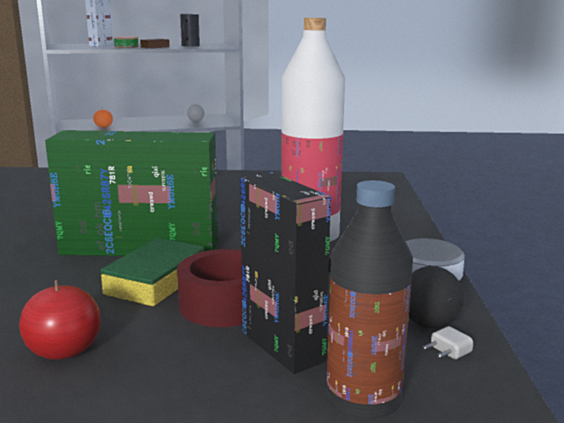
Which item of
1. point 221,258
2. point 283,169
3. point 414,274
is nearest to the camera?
point 414,274

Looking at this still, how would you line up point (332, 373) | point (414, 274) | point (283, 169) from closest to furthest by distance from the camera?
point (332, 373) → point (414, 274) → point (283, 169)

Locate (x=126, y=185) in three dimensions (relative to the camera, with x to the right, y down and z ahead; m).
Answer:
(-0.203, -0.034, 0.824)

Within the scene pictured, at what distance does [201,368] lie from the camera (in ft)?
1.973

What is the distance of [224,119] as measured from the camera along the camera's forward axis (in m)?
2.488

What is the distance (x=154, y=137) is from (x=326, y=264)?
361 millimetres

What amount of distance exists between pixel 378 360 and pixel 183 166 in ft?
1.344

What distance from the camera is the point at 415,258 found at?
76.6cm

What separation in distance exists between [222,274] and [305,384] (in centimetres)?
21.7

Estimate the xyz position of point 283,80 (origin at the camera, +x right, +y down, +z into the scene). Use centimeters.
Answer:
(0.2, -17.9, 85.9)

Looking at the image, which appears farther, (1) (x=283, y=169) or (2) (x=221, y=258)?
(1) (x=283, y=169)

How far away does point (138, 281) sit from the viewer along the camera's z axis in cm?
71.5

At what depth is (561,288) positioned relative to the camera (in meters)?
2.372

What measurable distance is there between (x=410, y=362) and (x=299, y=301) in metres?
0.136

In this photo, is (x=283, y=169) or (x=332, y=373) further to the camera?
(x=283, y=169)

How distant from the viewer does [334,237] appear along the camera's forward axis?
0.917 metres

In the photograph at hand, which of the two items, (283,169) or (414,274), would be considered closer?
(414,274)

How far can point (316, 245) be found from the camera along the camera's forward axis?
22.06 inches

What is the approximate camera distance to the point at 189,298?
2.225 ft

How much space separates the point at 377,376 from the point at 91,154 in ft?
1.600

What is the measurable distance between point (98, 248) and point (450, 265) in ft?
1.522

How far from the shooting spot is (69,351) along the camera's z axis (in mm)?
595

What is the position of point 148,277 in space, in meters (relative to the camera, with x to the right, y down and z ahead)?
(-0.150, 0.075, 0.715)
